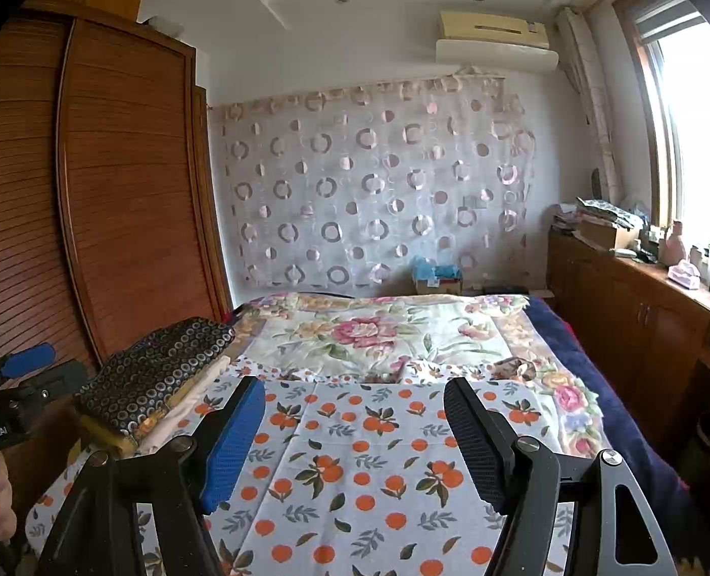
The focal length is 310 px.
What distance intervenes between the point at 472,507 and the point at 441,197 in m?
1.913

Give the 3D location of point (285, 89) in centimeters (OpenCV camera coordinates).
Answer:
(-47.7, -137.4, 182.5)

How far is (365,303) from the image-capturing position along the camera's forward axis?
1453mm

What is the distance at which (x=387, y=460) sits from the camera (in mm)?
299

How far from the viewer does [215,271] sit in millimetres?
1370

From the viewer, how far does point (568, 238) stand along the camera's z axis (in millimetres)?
1595

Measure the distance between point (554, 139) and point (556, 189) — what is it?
0.350 meters

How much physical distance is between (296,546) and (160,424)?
27.6cm

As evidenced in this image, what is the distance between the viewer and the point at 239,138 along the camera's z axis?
6.470 feet

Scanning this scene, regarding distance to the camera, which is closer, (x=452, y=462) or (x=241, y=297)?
(x=452, y=462)

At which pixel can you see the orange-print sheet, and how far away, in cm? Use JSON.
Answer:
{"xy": [357, 488], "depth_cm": 26.5}

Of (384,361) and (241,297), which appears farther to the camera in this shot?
(241,297)

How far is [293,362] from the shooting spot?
100.2 centimetres

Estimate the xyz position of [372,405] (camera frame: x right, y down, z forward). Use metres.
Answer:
(0.023, 0.154, 0.398)

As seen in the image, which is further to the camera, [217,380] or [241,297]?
[241,297]

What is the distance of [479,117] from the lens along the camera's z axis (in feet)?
5.571

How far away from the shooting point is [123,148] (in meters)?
0.770

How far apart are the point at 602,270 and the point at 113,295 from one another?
2.086 meters
